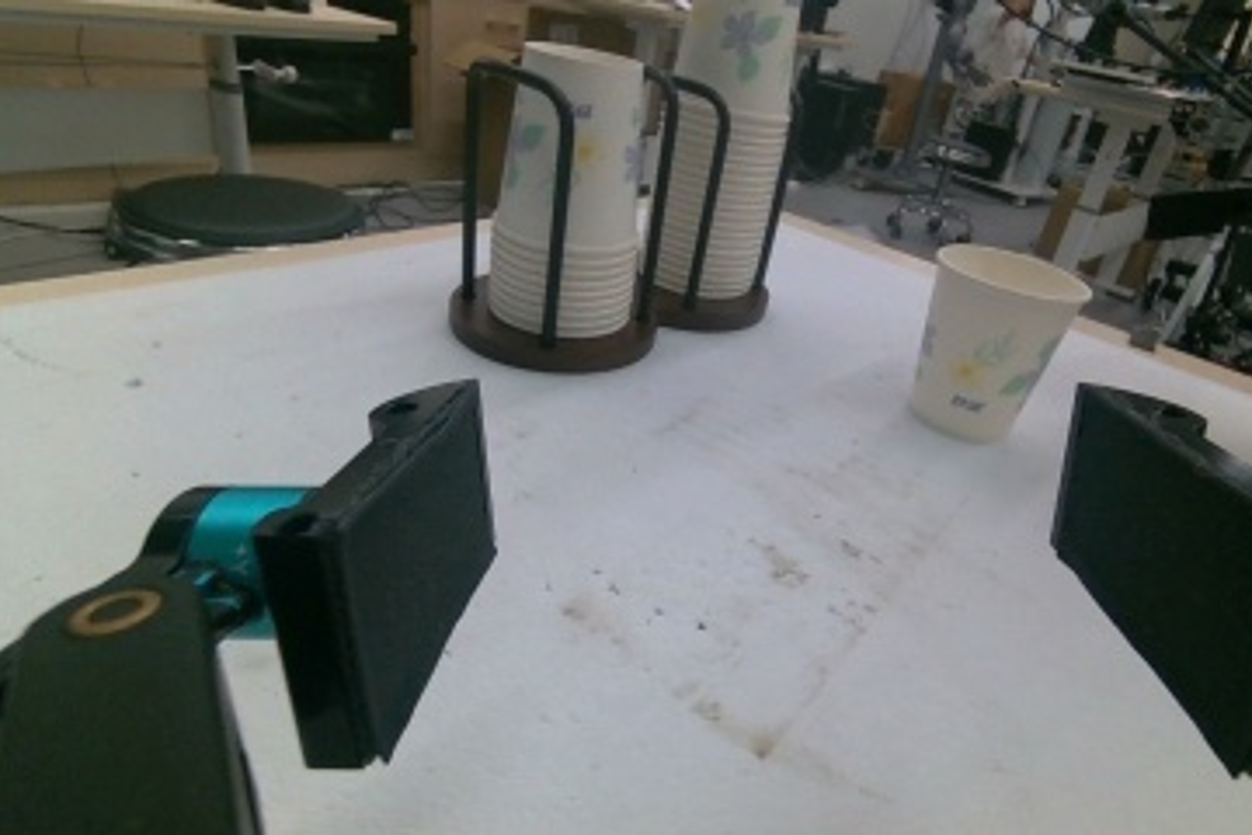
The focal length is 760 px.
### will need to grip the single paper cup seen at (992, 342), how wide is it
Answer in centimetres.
5.7

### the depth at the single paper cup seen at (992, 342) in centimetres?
34.5

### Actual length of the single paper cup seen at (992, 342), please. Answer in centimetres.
9.7

